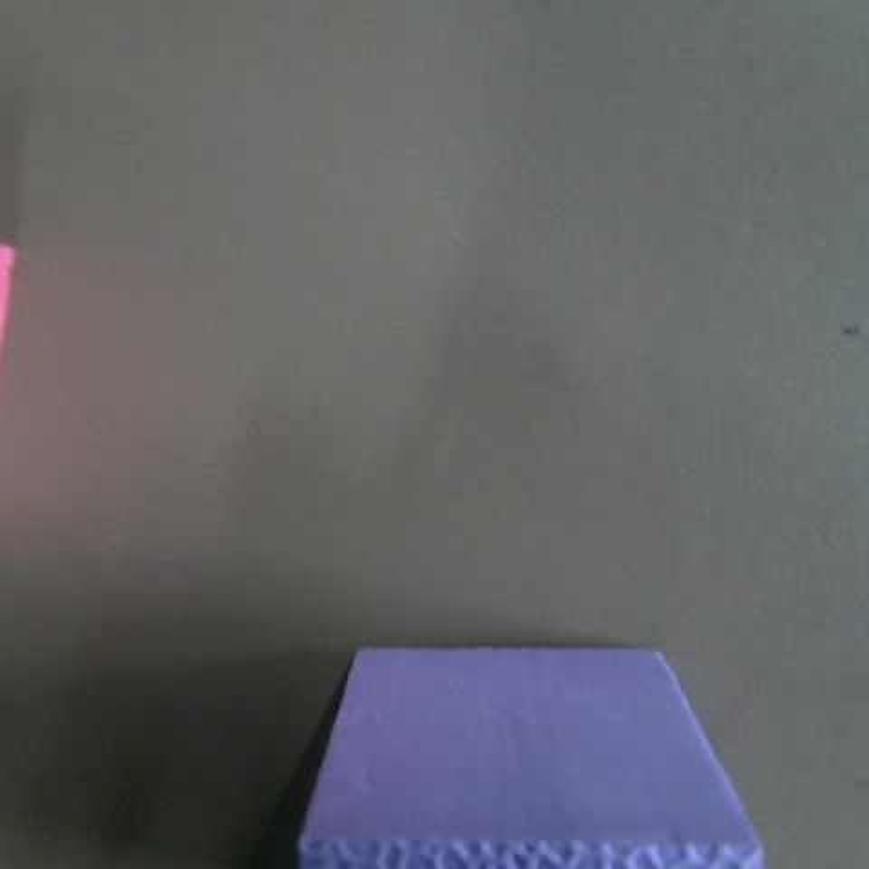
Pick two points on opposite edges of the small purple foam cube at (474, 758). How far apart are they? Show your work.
Real size ≈ 6.3 cm
Edge pixels: (326, 758), (716, 758)
Size in pixels = 716 - 326 = 390 px
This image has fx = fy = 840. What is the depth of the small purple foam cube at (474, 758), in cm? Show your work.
Depth = focal length * real size / size in pixels = 840 * 6.3 / 390 = 13.6 cm
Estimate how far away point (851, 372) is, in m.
0.17
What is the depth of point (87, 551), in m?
0.19
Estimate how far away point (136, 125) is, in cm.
17.3
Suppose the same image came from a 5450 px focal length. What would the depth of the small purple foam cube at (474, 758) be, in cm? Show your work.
Depth = focal length * real size / size in pixels = 5450 * 6.3 / 390 = 88.0 cm
